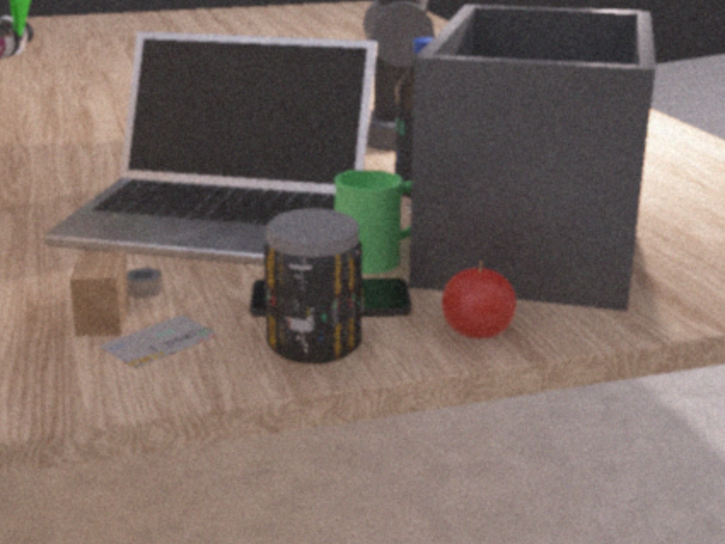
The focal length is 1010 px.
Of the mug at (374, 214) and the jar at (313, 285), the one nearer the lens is the jar.
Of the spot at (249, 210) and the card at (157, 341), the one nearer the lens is the card at (157, 341).
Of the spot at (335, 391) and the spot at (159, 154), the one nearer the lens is the spot at (335, 391).
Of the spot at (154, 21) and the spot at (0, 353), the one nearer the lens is the spot at (0, 353).
